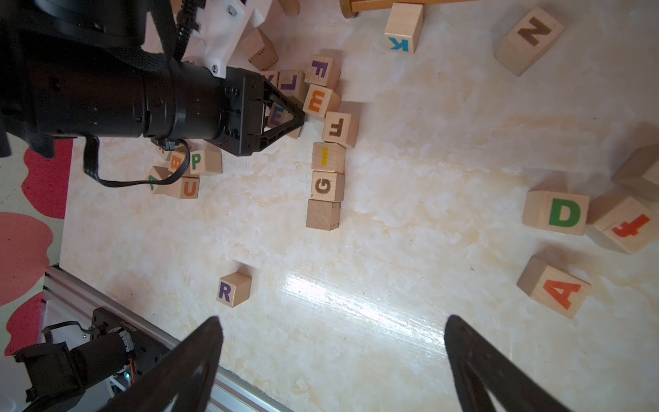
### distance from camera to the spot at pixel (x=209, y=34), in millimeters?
About 170 mm

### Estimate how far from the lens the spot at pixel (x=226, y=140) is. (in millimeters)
About 197 mm

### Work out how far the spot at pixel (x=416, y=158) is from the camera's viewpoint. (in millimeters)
About 247 mm

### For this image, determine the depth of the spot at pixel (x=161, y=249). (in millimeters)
About 387 mm

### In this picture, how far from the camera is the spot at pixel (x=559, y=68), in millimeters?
About 205 mm

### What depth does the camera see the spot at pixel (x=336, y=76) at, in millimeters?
About 268 mm

